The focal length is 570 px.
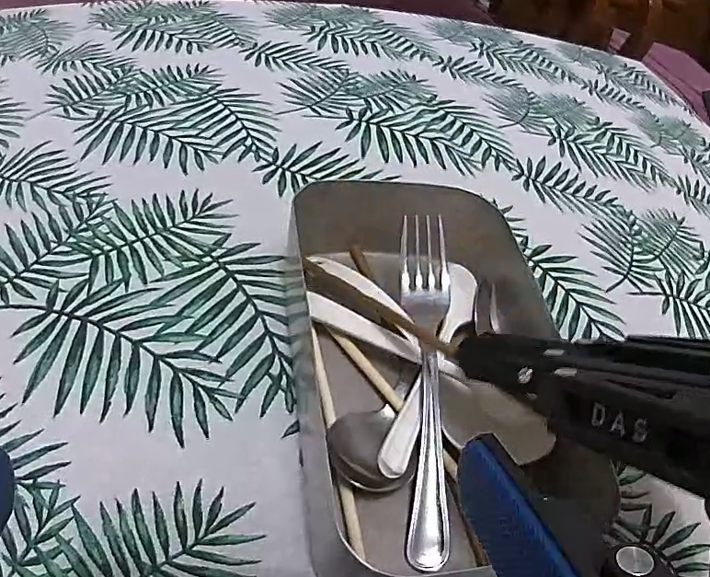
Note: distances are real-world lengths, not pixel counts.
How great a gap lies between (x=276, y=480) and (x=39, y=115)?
356 millimetres

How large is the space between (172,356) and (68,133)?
23.4 cm

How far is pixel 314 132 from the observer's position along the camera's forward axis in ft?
1.440

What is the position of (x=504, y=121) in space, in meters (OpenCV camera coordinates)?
(0.151, -0.160, 0.524)

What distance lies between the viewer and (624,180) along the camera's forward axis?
1.627 feet

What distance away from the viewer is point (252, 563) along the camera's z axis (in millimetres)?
210

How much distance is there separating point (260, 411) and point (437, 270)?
12.3 centimetres

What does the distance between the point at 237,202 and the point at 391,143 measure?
0.499 feet

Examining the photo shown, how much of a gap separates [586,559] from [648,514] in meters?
0.230

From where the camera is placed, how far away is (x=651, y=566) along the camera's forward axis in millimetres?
75

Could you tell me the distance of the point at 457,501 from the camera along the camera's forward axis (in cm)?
24.5

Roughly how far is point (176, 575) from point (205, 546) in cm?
1.8

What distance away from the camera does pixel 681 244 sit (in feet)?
1.458

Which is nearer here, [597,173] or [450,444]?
[450,444]

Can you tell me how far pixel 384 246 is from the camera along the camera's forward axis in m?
0.343

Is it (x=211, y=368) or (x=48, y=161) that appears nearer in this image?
(x=211, y=368)

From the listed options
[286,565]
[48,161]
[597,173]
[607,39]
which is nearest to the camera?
[286,565]

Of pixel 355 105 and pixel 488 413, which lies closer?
pixel 488 413

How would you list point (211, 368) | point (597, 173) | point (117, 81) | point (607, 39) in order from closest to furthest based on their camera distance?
point (211, 368) → point (117, 81) → point (597, 173) → point (607, 39)

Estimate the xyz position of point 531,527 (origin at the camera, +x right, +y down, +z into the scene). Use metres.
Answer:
(0.033, 0.042, 0.091)

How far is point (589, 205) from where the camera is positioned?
17.66 inches

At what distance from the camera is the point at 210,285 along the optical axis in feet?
1.013

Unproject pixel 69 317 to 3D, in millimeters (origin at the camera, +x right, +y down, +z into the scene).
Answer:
(-151, 16, 273)
